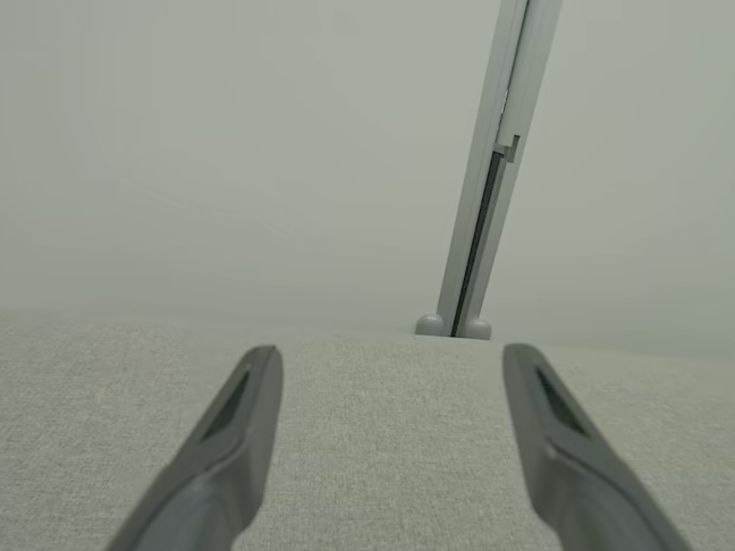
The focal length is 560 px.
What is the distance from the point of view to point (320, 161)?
701 mm

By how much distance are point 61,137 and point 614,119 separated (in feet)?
2.212

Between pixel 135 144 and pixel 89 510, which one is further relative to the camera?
pixel 135 144

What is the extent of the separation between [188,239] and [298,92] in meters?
0.228

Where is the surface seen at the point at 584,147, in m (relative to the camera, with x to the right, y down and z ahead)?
(0.286, -0.168, 0.722)

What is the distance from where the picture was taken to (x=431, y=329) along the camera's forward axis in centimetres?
78.0

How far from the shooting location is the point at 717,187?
2.468 ft

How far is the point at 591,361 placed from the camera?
0.458m

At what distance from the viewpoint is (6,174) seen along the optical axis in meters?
0.672

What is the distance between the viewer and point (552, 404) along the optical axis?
0.289 feet

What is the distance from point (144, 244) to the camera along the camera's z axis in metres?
0.716

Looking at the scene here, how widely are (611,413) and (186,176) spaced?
0.550m

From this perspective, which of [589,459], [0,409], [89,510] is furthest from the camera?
[0,409]

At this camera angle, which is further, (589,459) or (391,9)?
(391,9)

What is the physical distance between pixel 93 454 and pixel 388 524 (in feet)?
0.502

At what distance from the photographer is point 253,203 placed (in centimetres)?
71.0

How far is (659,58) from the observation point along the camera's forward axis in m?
0.691

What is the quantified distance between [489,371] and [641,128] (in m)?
0.488

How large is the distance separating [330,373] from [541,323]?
51.1cm

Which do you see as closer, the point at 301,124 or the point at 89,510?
the point at 89,510

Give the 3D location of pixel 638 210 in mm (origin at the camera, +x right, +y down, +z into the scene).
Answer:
(378, -92, 756)

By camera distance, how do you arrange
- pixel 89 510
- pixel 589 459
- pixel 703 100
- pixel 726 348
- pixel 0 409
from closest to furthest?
pixel 589 459, pixel 89 510, pixel 0 409, pixel 703 100, pixel 726 348

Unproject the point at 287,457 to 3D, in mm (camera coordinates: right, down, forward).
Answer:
(-42, 97, 288)
